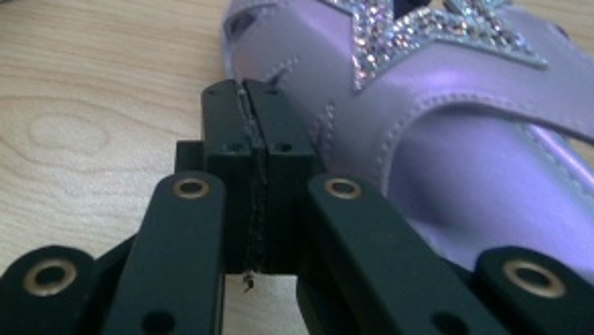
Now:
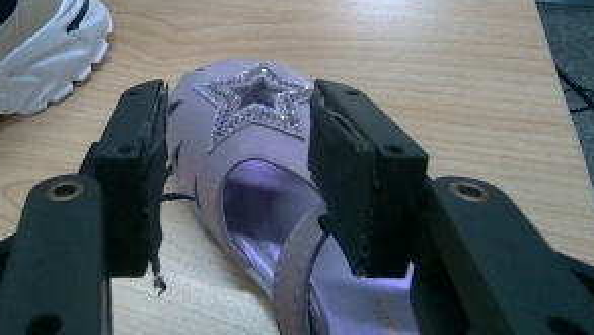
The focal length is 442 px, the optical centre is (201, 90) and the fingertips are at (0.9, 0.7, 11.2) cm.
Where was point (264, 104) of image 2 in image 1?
[440, 10]
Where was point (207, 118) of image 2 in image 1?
[337, 34]
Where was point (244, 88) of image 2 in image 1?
out of view
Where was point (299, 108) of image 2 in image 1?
[504, 17]
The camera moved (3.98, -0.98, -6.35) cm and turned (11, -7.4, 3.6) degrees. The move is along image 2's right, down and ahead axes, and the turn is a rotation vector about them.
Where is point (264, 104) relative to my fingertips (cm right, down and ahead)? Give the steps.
In image 1: (440, 10)
Lens distortion: small
Corrected for the turn = (440, 10) rotated by (-11, 7.4, -3.6) degrees = (511, 75)
Disparity in x = 511 - 264 = 247 px
Pixels from centre = 511 - 201 = 310 px
Depth = (focal length * move right - pixels from centre * move ahead) / disparity = (442 * 3.98 - 310 * (-6.35)) / 247 = (1759.16 - (-1968.5)) / 247 = 3727.66 / 247 = 15.1 cm
Right of the camera = (x - centre x) * depth / focal length = (264 - 201) * 15.1 / 442 = 2.2 cm
Down from the camera = (y - centre y) * depth / focal length = (104 - 90) * 15.1 / 442 = 0.5 cm
Offset = (right, down, depth) - fingertips = (2.2, 0.5, 15.1) - (0.9, 0.7, 11.2) = (1.3, -0.2, 3.9) cm
Between the fingers? no
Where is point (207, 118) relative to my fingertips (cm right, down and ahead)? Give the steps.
In image 1: (337, 34)
Lens distortion: small
Corrected for the turn = (337, 34) rotated by (-11, 7.4, -3.6) degrees = (400, 108)
Disparity in x = 400 - 207 = 193 px
Pixels from centre = 400 - 201 = 199 px
Depth = (focal length * move right - pixels from centre * move ahead) / disparity = (442 * 3.98 - 199 * (-6.35)) / 193 = (1759.16 - (-1263.65)) / 193 = 3022.81 / 193 = 15.7 cm
Right of the camera = (x - centre x) * depth / focal length = (207 - 201) * 15.7 / 442 = 0.2 cm
Down from the camera = (y - centre y) * depth / focal length = (118 - 90) * 15.7 / 442 = 1.0 cm
Offset = (right, down, depth) - fingertips = (0.2, 1.0, 15.7) - (0.9, 0.7, 11.2) = (-0.7, 0.3, 4.5) cm
Between the fingers? no
